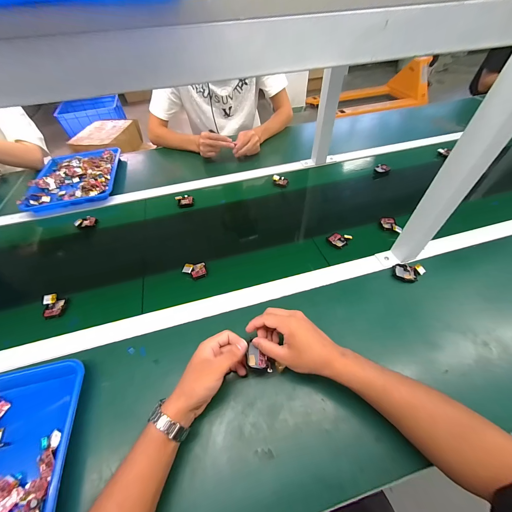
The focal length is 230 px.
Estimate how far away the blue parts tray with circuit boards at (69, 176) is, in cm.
78.9
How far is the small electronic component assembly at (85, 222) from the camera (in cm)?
64.9
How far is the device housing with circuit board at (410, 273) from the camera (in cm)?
49.9
